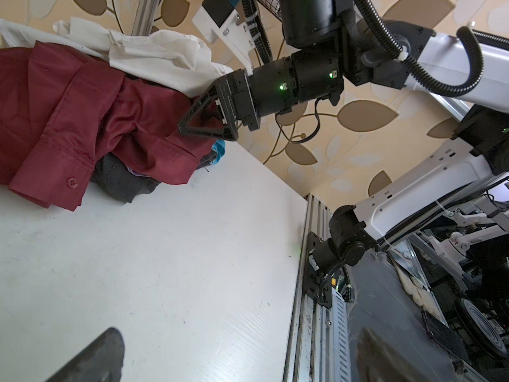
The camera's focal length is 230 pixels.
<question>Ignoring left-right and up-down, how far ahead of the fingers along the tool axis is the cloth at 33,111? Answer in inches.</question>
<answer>Looks like 9 inches.</answer>
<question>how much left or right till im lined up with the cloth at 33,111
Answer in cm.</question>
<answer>Roughly 24 centimetres left for the cloth at 33,111.</answer>
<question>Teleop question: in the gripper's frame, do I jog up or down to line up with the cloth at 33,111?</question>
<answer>Shift up.</answer>
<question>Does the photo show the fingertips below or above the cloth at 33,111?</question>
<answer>The fingertips appear below the cloth at 33,111 in the photo.</answer>
